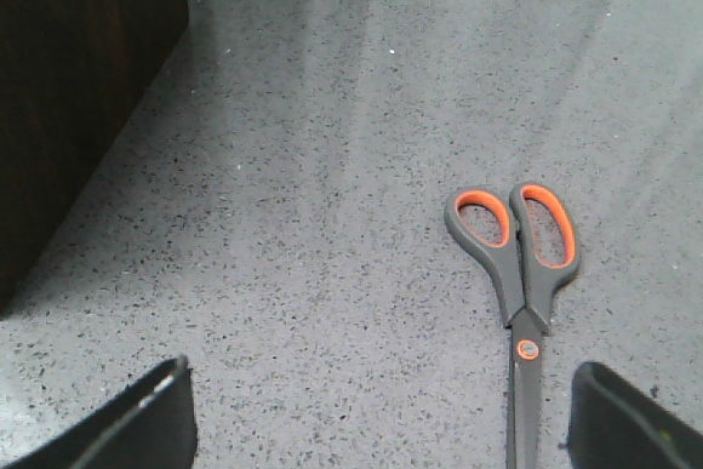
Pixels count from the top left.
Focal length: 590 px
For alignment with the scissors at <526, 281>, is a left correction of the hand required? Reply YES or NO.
NO
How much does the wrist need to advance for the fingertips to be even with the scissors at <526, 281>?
191 mm
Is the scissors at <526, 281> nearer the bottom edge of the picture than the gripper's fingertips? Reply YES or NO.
NO
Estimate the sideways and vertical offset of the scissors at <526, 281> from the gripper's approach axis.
right 74 mm and down 63 mm
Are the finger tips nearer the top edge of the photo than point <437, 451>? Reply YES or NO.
YES
